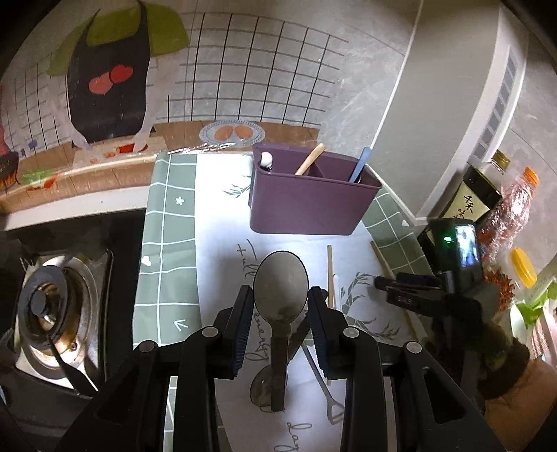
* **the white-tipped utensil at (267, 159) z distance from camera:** 11.4 in
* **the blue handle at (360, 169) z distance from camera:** 13.0 in
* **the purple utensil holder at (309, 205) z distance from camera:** 11.5 in
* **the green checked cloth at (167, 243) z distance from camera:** 10.4 in
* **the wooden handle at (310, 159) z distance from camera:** 12.1 in
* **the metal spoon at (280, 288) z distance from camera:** 4.8 in
